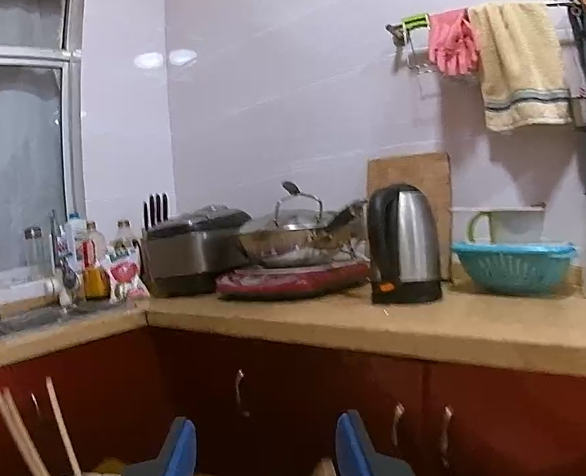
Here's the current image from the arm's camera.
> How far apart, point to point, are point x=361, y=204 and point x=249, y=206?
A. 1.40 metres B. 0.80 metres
B
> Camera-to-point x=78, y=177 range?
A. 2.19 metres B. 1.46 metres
B
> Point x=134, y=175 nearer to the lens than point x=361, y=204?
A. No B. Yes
A
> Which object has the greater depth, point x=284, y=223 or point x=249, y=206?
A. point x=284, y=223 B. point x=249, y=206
B
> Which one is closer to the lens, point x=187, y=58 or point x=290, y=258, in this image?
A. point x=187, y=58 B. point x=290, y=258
B
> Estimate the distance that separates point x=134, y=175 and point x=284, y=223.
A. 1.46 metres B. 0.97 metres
B
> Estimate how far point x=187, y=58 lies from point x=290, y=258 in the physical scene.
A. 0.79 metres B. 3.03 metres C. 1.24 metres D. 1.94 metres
C
